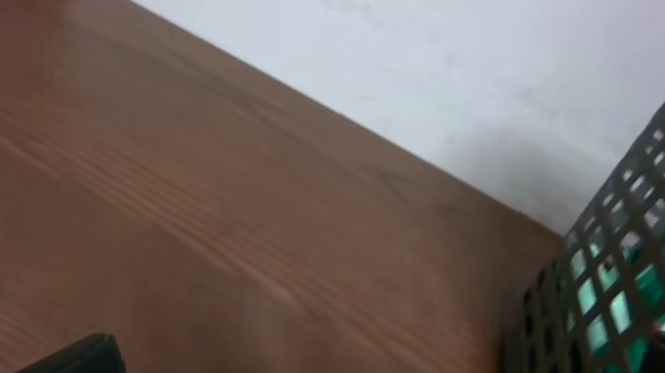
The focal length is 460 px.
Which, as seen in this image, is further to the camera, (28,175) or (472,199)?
(472,199)

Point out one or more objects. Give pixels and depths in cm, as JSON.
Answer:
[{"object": "white wall", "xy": [453, 45], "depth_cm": 57.2}]

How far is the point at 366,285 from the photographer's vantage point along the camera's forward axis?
15.83 inches

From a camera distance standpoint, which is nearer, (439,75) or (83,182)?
(83,182)

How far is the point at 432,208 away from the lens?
0.554 m

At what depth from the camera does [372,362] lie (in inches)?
13.28

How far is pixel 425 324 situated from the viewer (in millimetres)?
393

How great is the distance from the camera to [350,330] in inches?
13.91

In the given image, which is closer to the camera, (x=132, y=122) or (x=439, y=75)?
(x=132, y=122)

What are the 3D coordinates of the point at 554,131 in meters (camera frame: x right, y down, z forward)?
(0.287, -0.071, 0.582)

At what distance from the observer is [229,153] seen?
47.4 centimetres

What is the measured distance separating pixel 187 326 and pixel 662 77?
57.5 cm

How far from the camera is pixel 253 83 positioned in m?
0.621

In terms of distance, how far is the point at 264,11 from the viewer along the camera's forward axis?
0.621m

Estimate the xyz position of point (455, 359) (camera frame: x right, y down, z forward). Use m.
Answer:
(0.103, 0.145, 0.373)

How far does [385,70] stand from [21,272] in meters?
0.468

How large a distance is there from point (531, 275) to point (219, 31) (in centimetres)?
52.5

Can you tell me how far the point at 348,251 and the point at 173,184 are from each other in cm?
16.9
